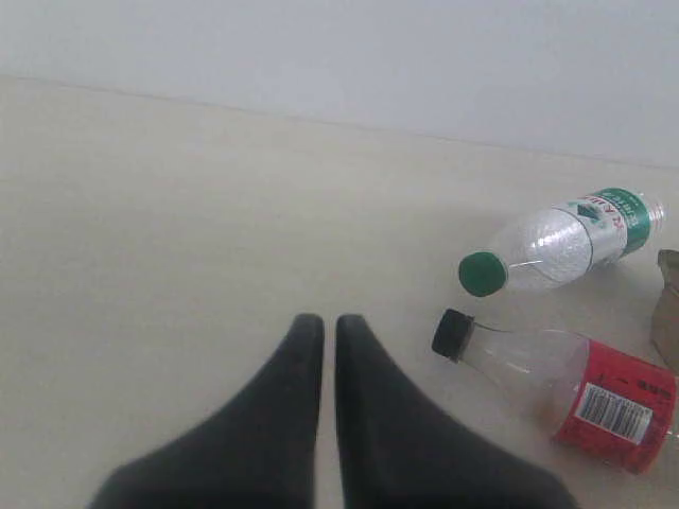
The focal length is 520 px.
Operator: Which is the closer of the two, the spot at pixel (68, 399) or the spot at pixel (638, 220)?
Robot: spot at pixel (68, 399)
Operator: Q: distance between the spot at pixel (253, 124) and the spot at pixel (265, 147) (cm)? Digits only.
Robot: 5.7
Operator: Depth-wise, the spot at pixel (369, 250) or the spot at pixel (212, 344): which comes first?
Robot: spot at pixel (212, 344)
Operator: Distance from camera: which is greater, the spot at pixel (265, 147) or the spot at pixel (511, 439)?
Robot: spot at pixel (265, 147)
Operator: How far into the scene is the spot at pixel (253, 124), counting from the camera (cm)? Digits only.
Robot: 58.2
